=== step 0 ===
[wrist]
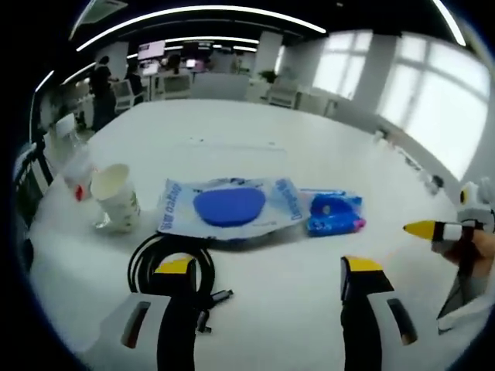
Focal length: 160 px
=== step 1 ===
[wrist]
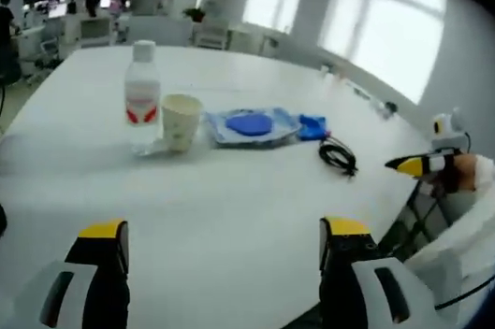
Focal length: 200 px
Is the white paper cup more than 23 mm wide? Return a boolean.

true

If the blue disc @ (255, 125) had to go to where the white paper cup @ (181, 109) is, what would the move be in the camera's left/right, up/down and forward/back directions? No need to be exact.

141 mm to the left / 17 mm up / 121 mm back

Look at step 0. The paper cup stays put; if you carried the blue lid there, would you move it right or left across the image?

left

